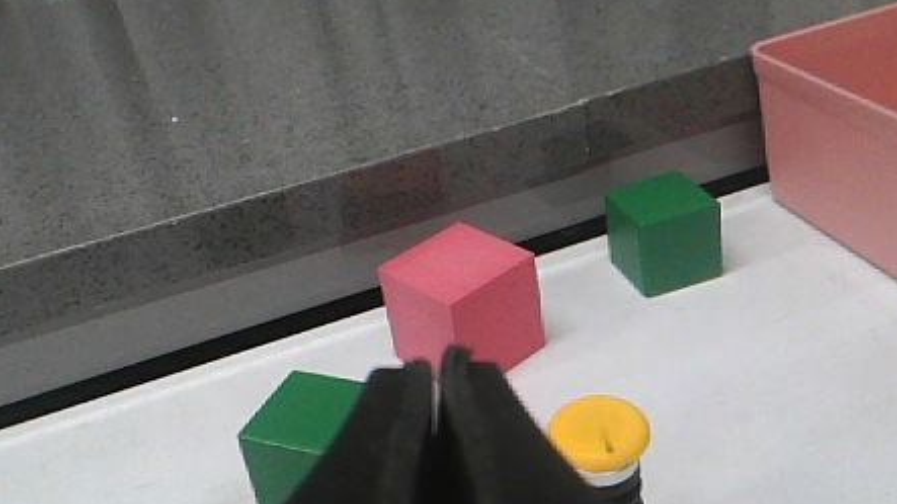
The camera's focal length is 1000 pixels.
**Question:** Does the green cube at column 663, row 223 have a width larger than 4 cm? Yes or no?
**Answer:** Yes.

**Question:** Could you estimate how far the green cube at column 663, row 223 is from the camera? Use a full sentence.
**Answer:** Measured from the camera, the green cube at column 663, row 223 is 0.541 m away.

